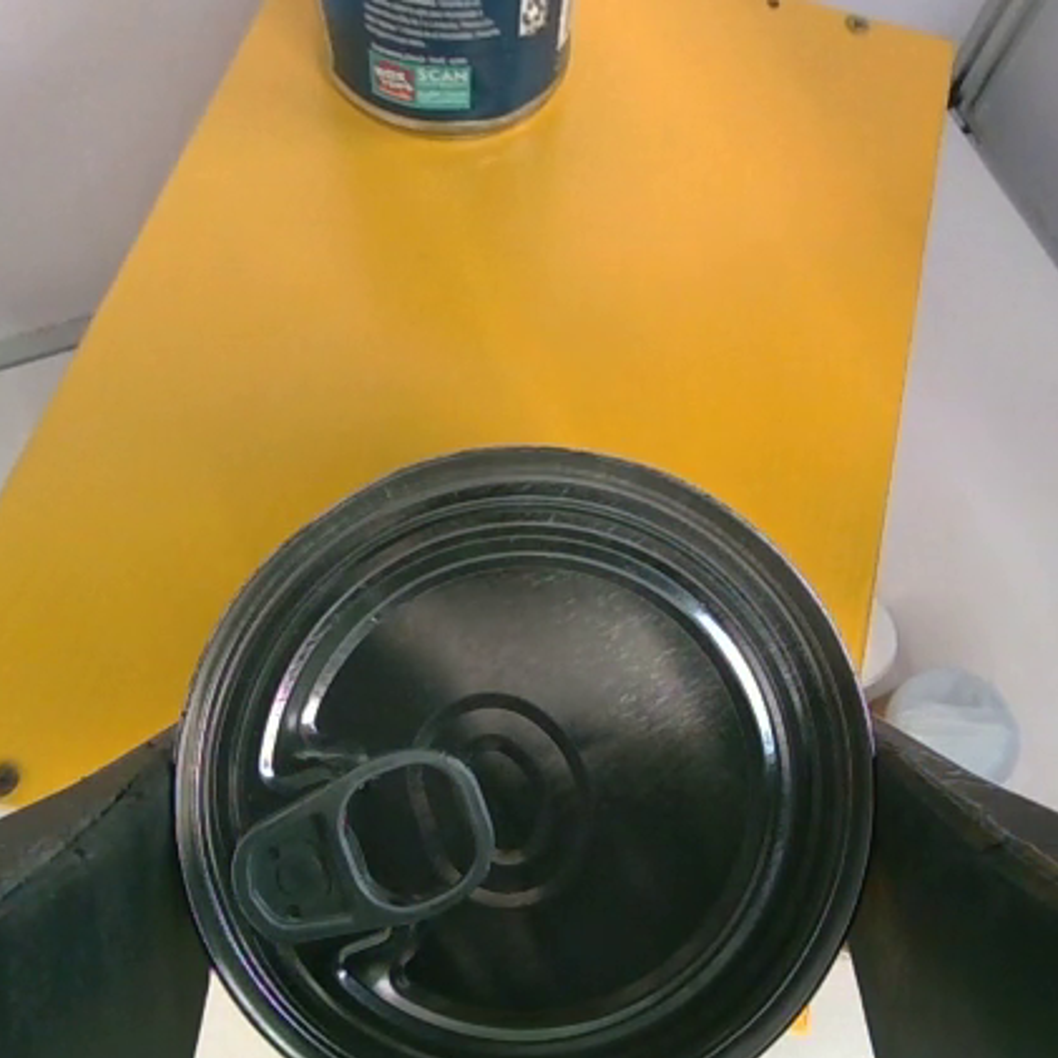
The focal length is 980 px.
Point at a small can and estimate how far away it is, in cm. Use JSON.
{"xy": [430, 64], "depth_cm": 29.1}
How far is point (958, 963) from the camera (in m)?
0.10
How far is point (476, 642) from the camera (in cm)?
12.1
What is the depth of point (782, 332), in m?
0.30
